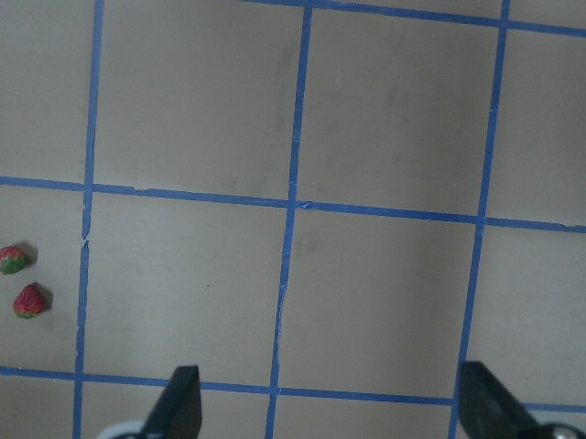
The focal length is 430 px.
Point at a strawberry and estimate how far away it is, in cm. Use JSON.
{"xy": [29, 304], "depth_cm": 50.3}
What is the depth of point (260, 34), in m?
0.498
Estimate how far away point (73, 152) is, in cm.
50.4
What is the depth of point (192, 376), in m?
0.137
